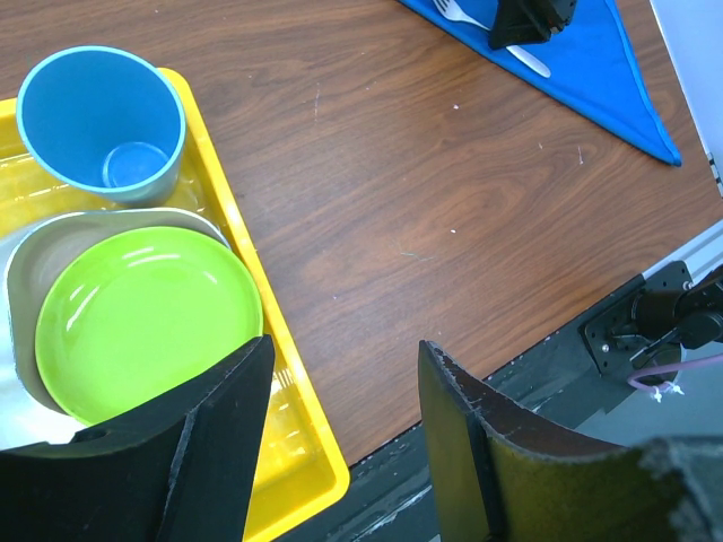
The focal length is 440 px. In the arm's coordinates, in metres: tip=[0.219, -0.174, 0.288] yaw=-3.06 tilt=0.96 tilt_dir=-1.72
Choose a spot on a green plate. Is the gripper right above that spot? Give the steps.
Green plate: at (154, 304)
Where the gripper would land: (271, 326)
Gap right in the image ~ -0.085 m
Gap up in the image ~ 0.017 m
Image right, in the arm's axes = (cos(yaw), sin(yaw)) = (cos(-3.06), sin(-3.06)) = (-0.997, -0.082)
Image up, in the arm's axes = (-sin(yaw), cos(yaw)) = (0.082, -0.997)
Move = gap right * image right + gap up * image up = -0.085 * (-0.997, -0.082) + 0.017 * (0.082, -0.997) = (0.086, -0.010) m
New position = tip + move = (0.219, -0.174) + (0.086, -0.010) = (0.305, -0.184) m
Length of the move = sqrt(0.086**2 + (-0.010)**2) = 0.087 m
Lined up (within 0.02 m)? 0.087 >= 0.02, so no
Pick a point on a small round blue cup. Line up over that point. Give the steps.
Small round blue cup: at (102, 119)
Where the gripper would land: (271, 326)
Gap right in the image ~ -0.127 m
Gap up in the image ~ 0.155 m
Image right, in the arm's axes = (cos(yaw), sin(yaw)) = (cos(-3.06), sin(-3.06)) = (-0.997, -0.082)
Image up, in the arm's axes = (-sin(yaw), cos(yaw)) = (0.082, -0.997)
Move = gap right * image right + gap up * image up = -0.127 * (-0.997, -0.082) + 0.155 * (0.082, -0.997) = (0.139, -0.144) m
New position = tip + move = (0.219, -0.174) + (0.139, -0.144) = (0.358, -0.318) m
Length of the move = sqrt(0.139**2 + (-0.144)**2) = 0.200 m
Already lined up (within 0.02 m)? 0.200 >= 0.02, so no
